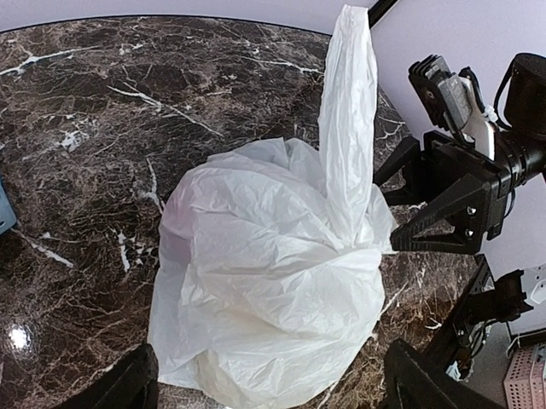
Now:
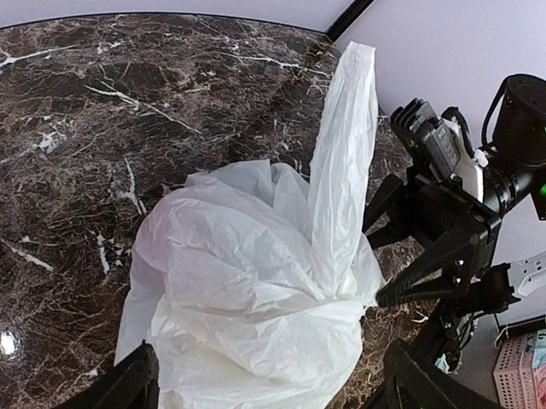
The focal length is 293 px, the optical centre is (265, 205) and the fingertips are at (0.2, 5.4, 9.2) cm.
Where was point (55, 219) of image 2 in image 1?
[76, 216]
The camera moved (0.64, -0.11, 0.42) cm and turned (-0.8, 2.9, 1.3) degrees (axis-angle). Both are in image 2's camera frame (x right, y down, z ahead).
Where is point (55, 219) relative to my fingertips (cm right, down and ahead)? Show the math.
In image 1: (76, 216)
Lens distortion: too large to triangulate
Estimated depth: about 23.5 cm
Right of the camera: about -20.6 cm
Down from the camera: about 1.4 cm
Offset = (right, down, depth) - fingertips = (-20.6, 1.4, 23.5) - (0.2, 5.4, 9.2) = (-20.8, -4.0, 14.3) cm
Between the fingers? no
